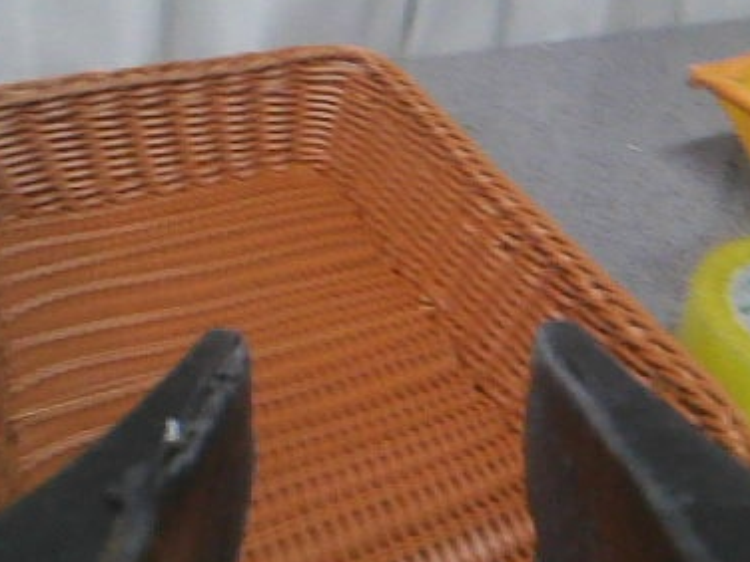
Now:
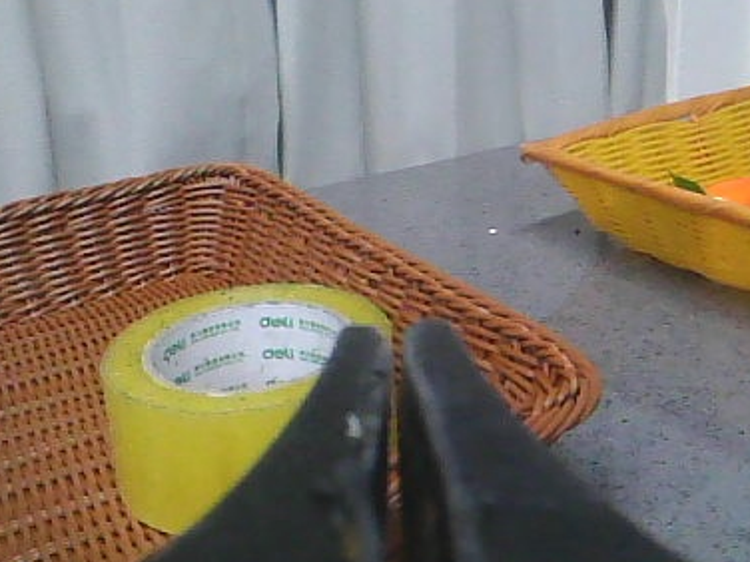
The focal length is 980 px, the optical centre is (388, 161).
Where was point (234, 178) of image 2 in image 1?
[359, 66]
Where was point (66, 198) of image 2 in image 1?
[177, 70]
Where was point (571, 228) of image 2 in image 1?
[725, 157]
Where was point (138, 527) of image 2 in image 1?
hidden
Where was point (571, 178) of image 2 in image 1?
[745, 119]
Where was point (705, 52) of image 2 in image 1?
out of view
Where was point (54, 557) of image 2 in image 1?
hidden
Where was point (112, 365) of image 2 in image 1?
hidden
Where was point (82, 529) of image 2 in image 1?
hidden
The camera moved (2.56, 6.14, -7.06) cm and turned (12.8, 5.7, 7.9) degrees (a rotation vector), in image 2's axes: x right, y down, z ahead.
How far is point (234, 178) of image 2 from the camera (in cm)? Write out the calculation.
In image 1: (359, 66)
Lens distortion: small
Corrected for the turn = (359, 66) rotated by (-12.8, -5.7, -7.9) degrees = (263, 297)
Parallax in y = 297 − 178 = 119 px
Pixels from centre = 297 − 161 = 136 px
Depth = (focal length × move down − pixels from centre × move ahead) ÷ parallax = (980 × 6.14 − 136 × (-7.06)) ÷ 119 = (6017.2 − (-960.16)) ÷ 119 = 6977.36 ÷ 119 = 58.6 cm
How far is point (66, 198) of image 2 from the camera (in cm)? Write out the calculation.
In image 1: (177, 70)
Lens distortion: small
Corrected for the turn = (177, 70) rotated by (-12.8, -5.7, -7.9) degrees = (75, 328)
Parallax in y = 328 − 198 = 130 px
Pixels from centre = 328 − 161 = 167 px
Depth = (focal length × move down − pixels from centre × move ahead) ÷ parallax = (980 × 6.14 − 167 × (-7.06)) ÷ 130 = (6017.2 − (-1179.02)) ÷ 130 = 7196.22 ÷ 130 = 55.4 cm
